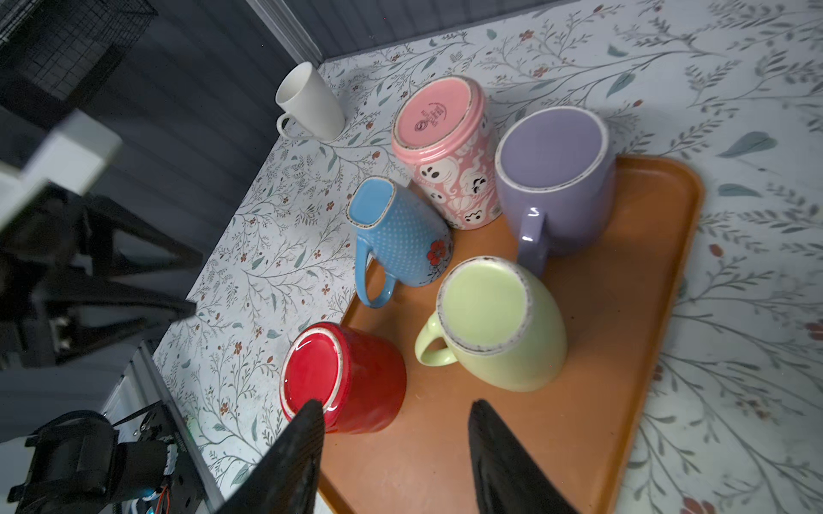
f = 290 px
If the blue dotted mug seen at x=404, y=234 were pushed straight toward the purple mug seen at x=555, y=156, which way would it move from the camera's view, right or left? right
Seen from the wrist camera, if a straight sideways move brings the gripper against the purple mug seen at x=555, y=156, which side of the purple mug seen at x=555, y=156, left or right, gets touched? left
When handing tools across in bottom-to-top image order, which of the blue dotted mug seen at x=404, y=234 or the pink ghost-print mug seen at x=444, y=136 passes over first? the blue dotted mug
